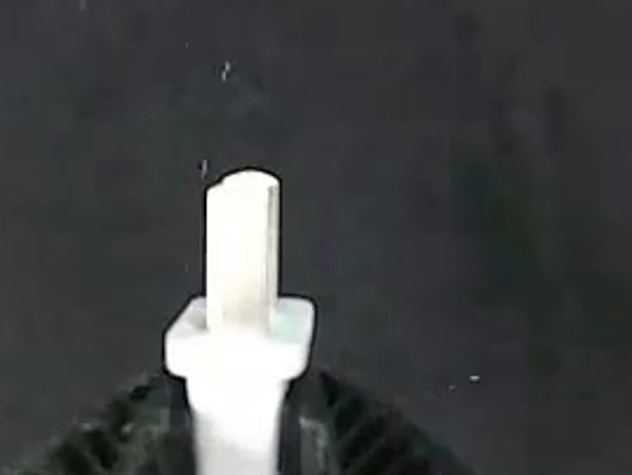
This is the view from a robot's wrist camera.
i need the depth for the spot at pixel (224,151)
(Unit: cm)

18.0 cm.

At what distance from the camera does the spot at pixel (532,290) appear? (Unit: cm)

18.8 cm.

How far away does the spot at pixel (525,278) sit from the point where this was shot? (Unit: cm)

18.7 cm.

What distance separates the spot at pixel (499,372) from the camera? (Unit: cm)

19.8 cm.

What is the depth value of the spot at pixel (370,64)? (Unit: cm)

17.1 cm.

